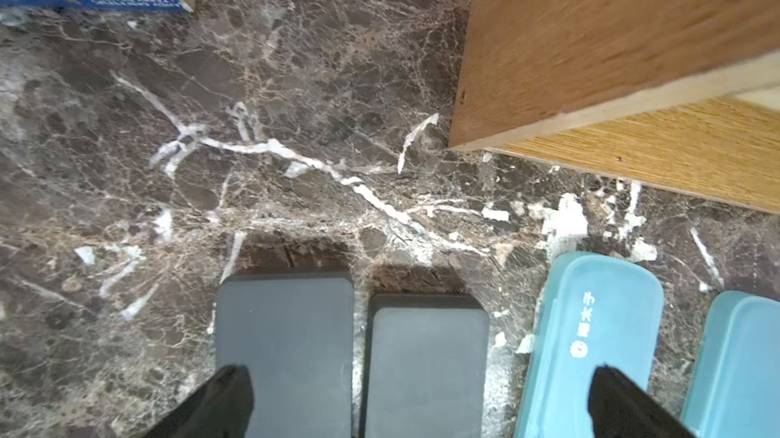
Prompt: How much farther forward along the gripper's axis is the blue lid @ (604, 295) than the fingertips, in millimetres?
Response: 109mm

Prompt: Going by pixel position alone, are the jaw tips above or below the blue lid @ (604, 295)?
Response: Below

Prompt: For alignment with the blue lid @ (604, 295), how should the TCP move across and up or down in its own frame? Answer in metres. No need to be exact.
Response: Right: 0.12m and down: 0.07m

